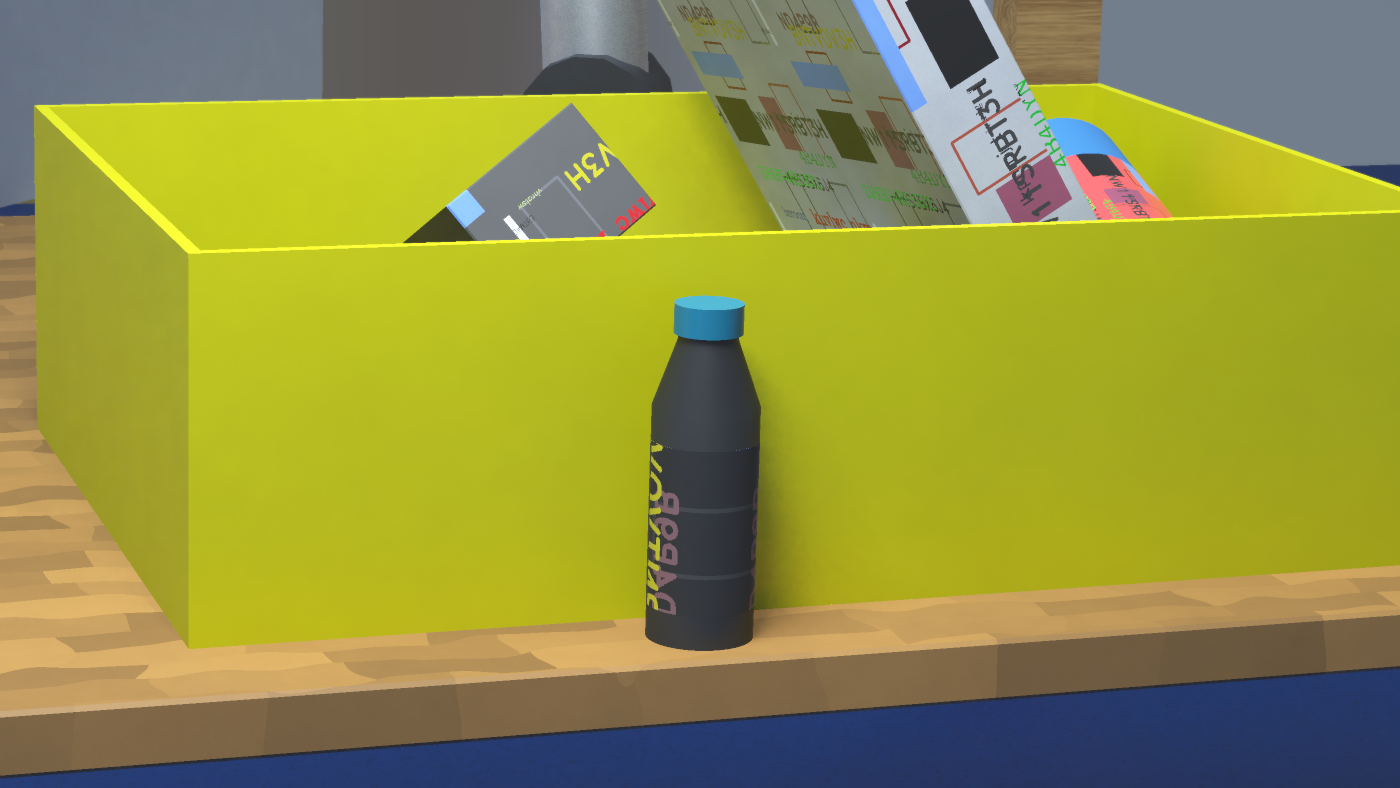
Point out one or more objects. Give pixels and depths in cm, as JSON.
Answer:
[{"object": "bottle", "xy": [703, 484], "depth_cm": 155.1}]

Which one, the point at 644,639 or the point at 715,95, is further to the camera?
the point at 715,95

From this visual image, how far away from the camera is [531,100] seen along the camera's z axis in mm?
1956

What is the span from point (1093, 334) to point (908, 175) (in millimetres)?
123

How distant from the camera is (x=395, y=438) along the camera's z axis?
61.28 inches

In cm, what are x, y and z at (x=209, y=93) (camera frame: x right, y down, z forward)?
(-89.0, -54.5, 665.0)

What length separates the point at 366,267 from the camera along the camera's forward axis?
5.037 ft

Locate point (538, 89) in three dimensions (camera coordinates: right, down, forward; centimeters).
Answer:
(-9.1, -17.1, 206.4)

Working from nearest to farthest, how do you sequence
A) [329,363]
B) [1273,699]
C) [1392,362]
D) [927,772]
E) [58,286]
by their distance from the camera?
[329,363]
[1392,362]
[58,286]
[927,772]
[1273,699]

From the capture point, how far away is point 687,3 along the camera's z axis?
1856 millimetres

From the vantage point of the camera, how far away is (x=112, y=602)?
5.285 feet

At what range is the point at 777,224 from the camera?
201.9 cm

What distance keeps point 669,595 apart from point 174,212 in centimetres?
46.5

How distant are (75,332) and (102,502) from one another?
0.098 metres

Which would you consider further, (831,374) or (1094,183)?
(1094,183)

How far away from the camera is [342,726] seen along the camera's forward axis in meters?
1.506

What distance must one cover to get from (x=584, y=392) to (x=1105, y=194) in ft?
1.371

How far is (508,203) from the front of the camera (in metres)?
1.692
